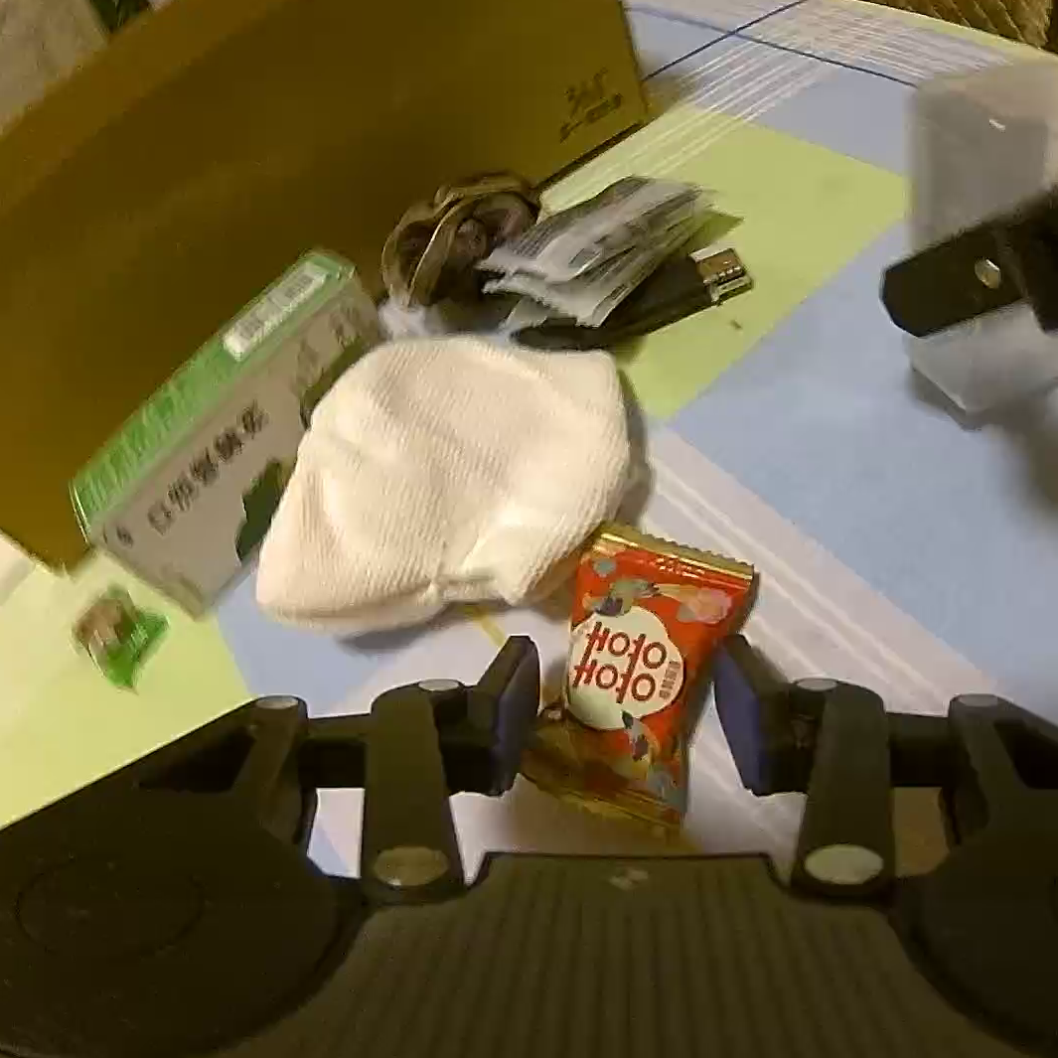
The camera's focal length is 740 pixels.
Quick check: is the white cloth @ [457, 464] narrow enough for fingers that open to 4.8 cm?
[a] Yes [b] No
[b] No
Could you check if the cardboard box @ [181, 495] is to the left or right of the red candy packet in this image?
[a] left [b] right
[a] left
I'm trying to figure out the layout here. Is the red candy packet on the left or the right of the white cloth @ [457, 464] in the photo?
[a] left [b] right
[b] right
